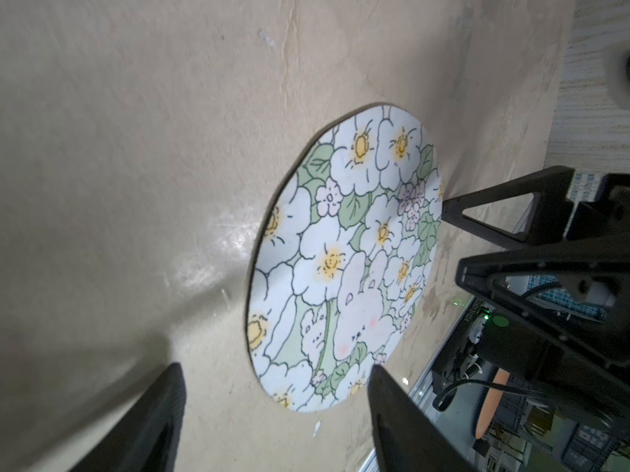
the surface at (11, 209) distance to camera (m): 0.055
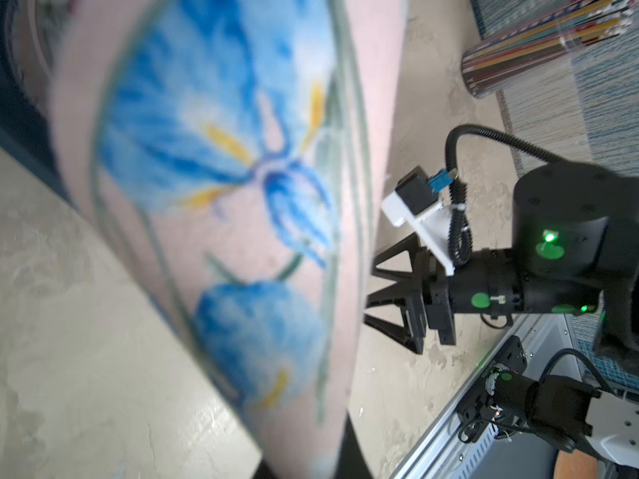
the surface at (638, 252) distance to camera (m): 0.158
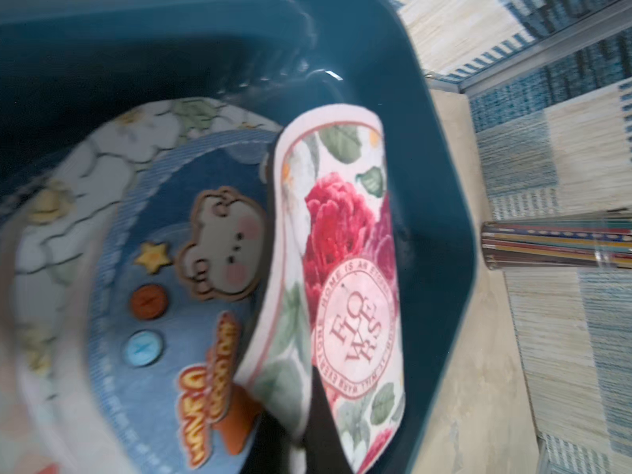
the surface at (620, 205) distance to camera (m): 0.433
